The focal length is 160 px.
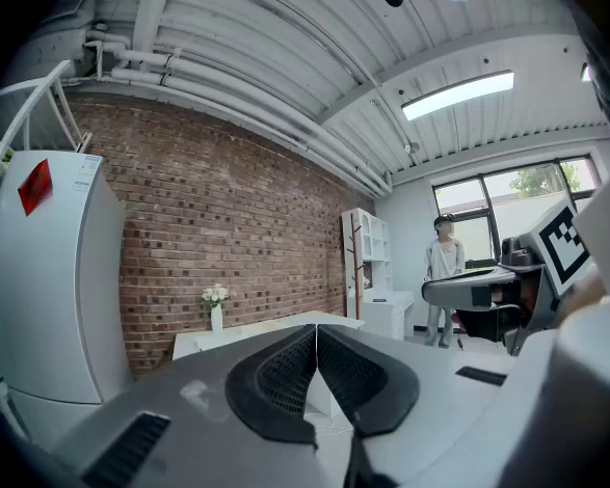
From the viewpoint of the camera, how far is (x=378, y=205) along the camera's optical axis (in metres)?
2.831

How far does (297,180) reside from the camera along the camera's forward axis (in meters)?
1.677

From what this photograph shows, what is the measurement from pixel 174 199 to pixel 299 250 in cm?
114.4

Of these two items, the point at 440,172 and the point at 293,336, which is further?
the point at 440,172

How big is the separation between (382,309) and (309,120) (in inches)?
79.71

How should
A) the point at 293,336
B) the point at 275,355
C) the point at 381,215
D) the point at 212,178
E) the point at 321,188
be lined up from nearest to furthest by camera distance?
the point at 275,355 → the point at 293,336 → the point at 212,178 → the point at 321,188 → the point at 381,215

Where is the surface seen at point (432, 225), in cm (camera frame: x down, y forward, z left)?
(-30.9, 210.9, -207.1)

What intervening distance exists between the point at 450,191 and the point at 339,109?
93.14 inches

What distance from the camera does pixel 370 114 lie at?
4.799 feet

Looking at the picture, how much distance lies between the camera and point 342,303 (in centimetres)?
187.5

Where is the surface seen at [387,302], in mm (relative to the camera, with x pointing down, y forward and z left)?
(634, 1507, -883)

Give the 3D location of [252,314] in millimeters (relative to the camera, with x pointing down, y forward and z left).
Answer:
(553, 1148, 422)

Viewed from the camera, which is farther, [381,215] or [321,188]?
[381,215]

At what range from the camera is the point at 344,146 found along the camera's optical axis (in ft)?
5.204

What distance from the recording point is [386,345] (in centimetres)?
6.9

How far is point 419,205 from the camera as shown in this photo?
7.512ft

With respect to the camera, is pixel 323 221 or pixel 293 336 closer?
pixel 293 336

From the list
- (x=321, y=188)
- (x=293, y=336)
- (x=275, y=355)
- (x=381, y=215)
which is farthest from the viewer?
(x=381, y=215)

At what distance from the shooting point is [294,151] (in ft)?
5.594

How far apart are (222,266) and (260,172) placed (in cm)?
89.8

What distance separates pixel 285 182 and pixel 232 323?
1.371 meters

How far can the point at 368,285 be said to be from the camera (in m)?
2.124

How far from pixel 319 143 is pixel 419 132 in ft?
4.817
